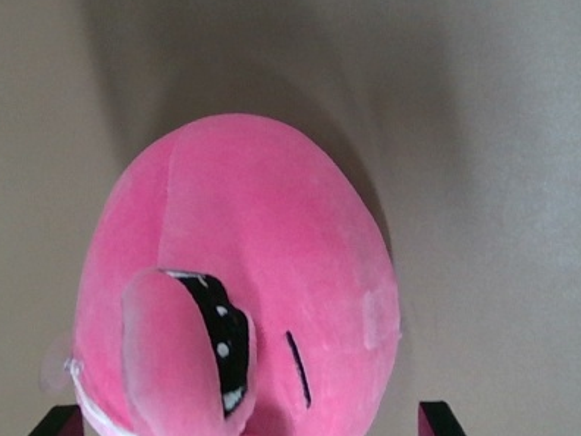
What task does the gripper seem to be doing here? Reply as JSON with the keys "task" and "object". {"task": "reaching for or picking up an object", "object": "pink plush toy"}
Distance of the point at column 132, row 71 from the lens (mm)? 349
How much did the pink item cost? Can't tell from the photo.
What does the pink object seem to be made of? It seems to be made of soft, plush fabric.
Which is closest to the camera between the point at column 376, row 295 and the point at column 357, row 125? point at column 376, row 295
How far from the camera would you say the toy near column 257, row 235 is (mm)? 223
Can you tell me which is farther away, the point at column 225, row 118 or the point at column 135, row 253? point at column 225, row 118
